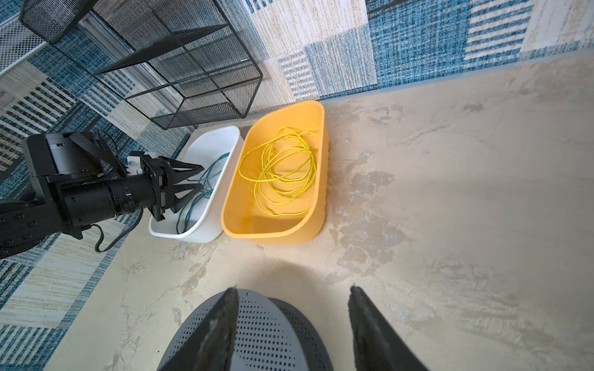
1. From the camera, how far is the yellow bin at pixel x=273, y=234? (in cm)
26.6
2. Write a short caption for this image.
Robot gripper reaching into a cable bin
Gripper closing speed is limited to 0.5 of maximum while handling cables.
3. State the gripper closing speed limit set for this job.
0.5 of maximum
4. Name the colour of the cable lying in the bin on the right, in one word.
Yellow
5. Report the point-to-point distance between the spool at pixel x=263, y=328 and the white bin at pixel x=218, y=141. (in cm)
41.0
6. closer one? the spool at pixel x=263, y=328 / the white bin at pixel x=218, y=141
spool
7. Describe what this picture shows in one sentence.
A black robot arm reaches into a white bin holding a dark green cable, beside a yellow bin with a yellow cable in it, with a round grey perforated object in the foreground and black mesh shelving behind.
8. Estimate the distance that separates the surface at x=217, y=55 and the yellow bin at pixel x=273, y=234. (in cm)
44.7
